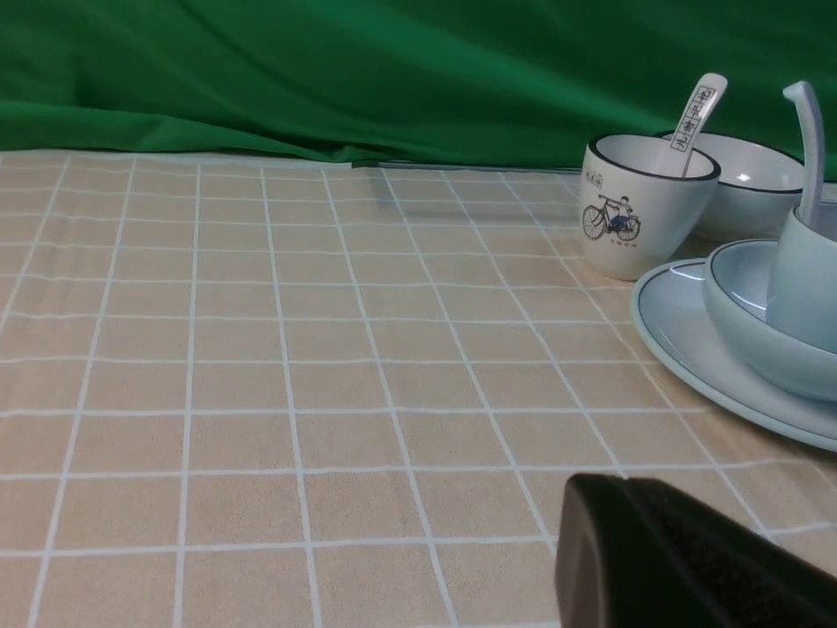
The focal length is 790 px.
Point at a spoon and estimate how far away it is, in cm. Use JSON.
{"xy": [798, 92], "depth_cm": 36.9}
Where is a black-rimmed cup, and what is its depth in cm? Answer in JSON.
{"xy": [643, 206], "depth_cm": 45.3}
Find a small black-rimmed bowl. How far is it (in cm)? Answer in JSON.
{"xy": [755, 194], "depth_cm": 49.8}
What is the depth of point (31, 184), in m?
0.534
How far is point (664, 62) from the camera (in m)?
0.630
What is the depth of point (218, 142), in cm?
60.9
